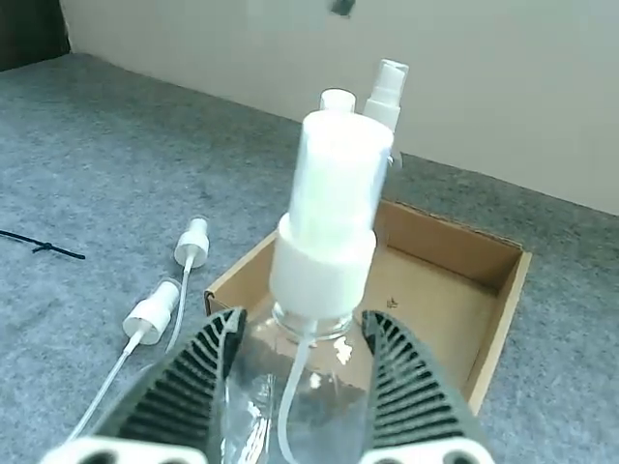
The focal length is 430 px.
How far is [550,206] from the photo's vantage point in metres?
0.415

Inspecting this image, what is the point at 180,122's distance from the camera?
507 mm

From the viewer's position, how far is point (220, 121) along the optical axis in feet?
1.691

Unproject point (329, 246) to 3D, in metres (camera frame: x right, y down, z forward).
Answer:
(0.002, 0.003, 0.091)

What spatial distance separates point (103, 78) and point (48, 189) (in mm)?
277

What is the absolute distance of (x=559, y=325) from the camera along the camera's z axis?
0.976ft

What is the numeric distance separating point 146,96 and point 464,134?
39.3 cm

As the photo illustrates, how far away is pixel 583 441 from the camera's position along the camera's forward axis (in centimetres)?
23.3

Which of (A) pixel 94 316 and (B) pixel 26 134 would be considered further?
(B) pixel 26 134

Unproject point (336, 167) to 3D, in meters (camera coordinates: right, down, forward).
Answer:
(0.003, -0.012, 0.082)

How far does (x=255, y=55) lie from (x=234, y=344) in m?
0.474

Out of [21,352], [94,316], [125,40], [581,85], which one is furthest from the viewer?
[125,40]

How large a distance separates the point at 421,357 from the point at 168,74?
0.605 m

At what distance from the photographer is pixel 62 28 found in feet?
2.116

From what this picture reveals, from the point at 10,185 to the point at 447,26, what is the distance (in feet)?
1.368

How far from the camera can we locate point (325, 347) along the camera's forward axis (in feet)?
0.354

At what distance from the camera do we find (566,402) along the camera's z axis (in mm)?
251

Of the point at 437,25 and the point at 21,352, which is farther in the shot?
the point at 437,25

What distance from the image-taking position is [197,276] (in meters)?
0.312

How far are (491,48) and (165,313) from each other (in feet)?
1.150

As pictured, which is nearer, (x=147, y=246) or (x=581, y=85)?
(x=147, y=246)

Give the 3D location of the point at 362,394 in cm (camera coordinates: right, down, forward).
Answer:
(1.1, 4.1, 11.0)

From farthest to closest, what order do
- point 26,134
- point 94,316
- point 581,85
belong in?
point 26,134 → point 581,85 → point 94,316
